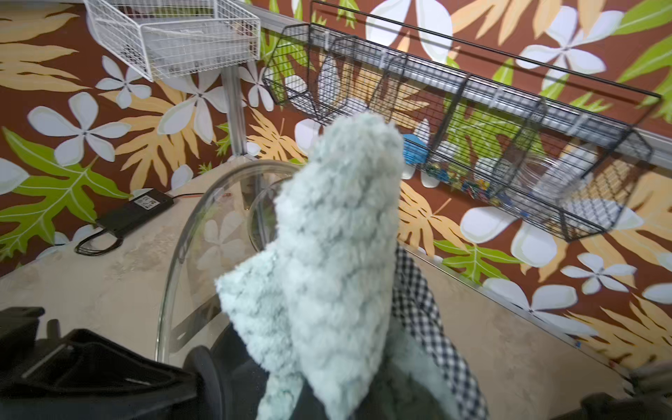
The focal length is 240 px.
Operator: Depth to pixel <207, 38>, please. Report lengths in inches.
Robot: 18.1in
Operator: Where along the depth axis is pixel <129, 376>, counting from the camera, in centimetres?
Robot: 13.9cm
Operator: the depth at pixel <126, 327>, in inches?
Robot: 16.5in
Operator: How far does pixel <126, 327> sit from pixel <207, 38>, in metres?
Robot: 0.525m
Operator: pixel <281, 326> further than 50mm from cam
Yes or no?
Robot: Yes
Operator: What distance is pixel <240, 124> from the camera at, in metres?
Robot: 0.804m
